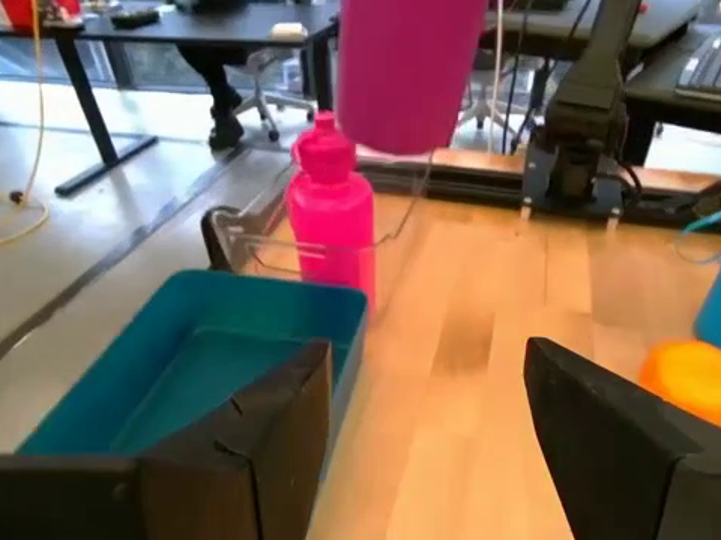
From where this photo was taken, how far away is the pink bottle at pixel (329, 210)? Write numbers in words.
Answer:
thirty-nine centimetres
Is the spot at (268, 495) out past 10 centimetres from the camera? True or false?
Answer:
false
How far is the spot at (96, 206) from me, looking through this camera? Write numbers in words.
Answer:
two hundred forty-six centimetres
